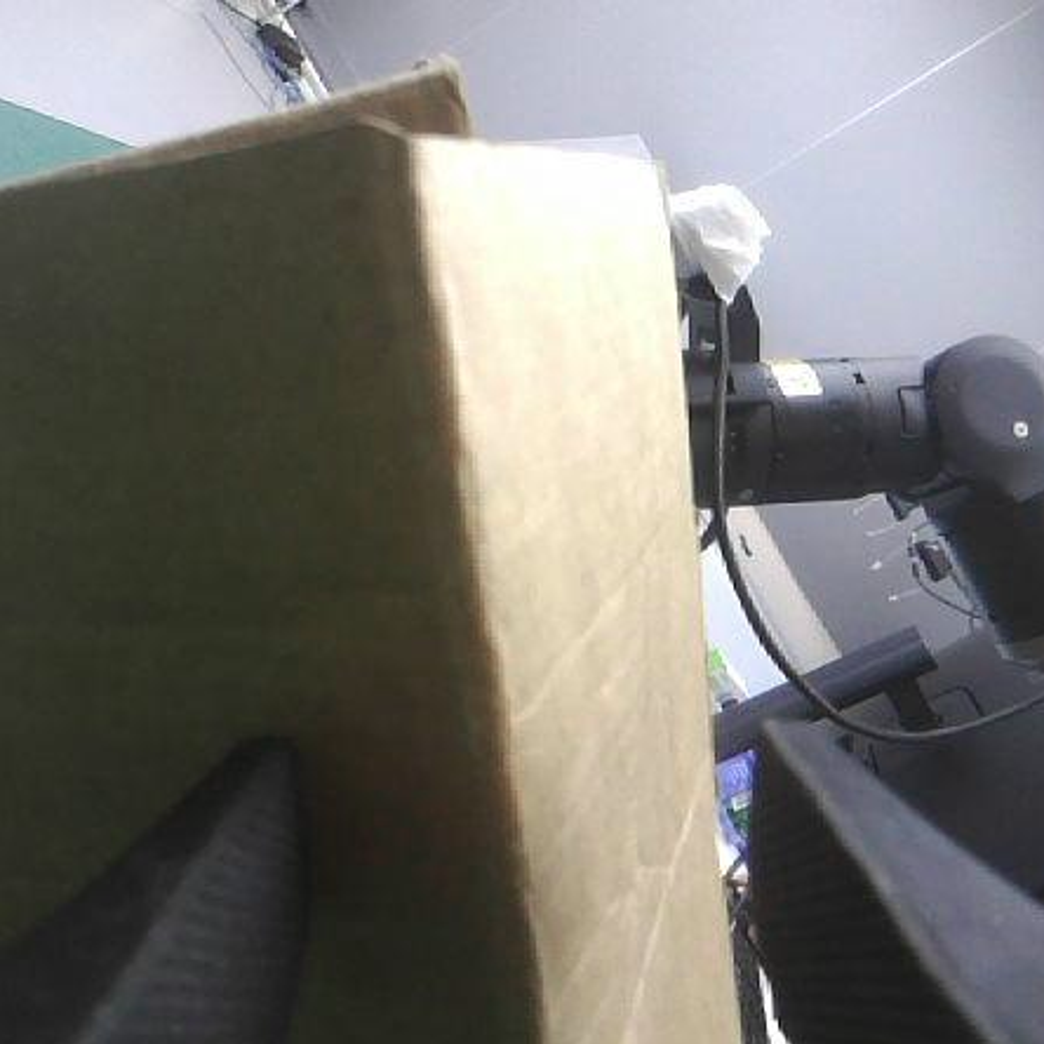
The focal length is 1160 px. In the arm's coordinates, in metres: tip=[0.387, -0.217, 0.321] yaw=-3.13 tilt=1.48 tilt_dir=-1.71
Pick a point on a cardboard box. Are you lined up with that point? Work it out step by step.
Cardboard box: at (276, 424)
Going straight down, the gripper lands at: (463, 844)
Offset right in the picture ≈ -0.046 m
Offset up in the picture ≈ 0.012 m
Picture right, in the arm's axes = (cos(yaw), sin(yaw)) = (cos(-3.13), sin(-3.13)) = (-1.000, -0.012)
Picture up, in the arm's axes = (-sin(yaw), cos(yaw)) = (0.012, -1.000)
Move = offset right * picture right + offset up * picture up = -0.046 * (-1.000, -0.012) + 0.012 * (0.012, -1.000) = (0.046, -0.011) m
New position = tip + move = (0.387, -0.217) + (0.046, -0.011) = (0.433, -0.228) m
Distance to move = sqrt(0.046^2 + (-0.011)^2) = 0.047 m
Lined up (within 0.02 m)? 0.047 >= 0.02, so no
